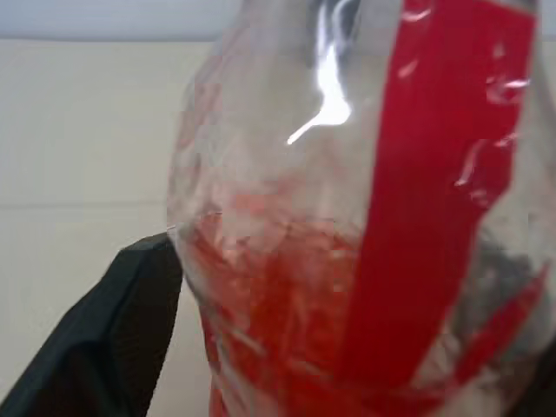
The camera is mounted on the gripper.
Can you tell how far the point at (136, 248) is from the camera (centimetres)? 7.6
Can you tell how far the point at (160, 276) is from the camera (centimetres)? 7.7
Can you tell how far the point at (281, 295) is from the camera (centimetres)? 8.0
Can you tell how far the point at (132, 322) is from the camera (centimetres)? 6.4
